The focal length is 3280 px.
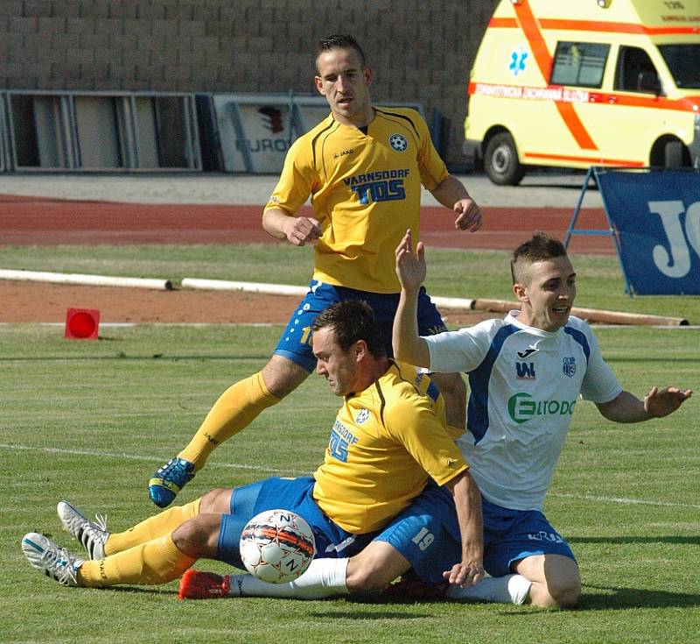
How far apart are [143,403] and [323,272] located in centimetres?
771

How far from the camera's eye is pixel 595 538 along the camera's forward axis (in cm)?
1505

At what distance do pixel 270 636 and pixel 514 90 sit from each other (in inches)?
2240

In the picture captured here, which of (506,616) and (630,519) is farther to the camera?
(630,519)

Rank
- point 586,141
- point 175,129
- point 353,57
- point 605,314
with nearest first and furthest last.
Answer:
1. point 353,57
2. point 605,314
3. point 586,141
4. point 175,129

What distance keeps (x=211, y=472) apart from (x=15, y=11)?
5706 centimetres

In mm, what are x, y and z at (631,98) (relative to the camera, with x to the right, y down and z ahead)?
(5491, -4355, 64062)

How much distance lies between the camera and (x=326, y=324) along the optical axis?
1244cm

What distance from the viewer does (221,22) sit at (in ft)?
260

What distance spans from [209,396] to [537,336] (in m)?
11.3

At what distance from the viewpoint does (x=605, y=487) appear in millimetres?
17547

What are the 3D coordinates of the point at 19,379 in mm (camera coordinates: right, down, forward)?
(-2577, 451, 25609)

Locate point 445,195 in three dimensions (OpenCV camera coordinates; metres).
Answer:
(0.48, -0.64, 16.56)

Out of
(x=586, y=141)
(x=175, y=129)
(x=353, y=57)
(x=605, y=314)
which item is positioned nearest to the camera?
(x=353, y=57)

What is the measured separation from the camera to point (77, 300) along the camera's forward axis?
119ft

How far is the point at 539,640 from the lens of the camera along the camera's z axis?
36.9 ft

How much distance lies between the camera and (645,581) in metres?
13.4

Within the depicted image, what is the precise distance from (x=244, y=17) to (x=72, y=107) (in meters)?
7.29

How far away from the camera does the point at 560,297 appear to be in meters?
12.7

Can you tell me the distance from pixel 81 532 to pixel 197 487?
3.64 metres

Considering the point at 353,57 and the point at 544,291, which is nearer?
the point at 544,291

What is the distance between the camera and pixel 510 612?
1230 cm

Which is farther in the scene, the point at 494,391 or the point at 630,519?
the point at 630,519
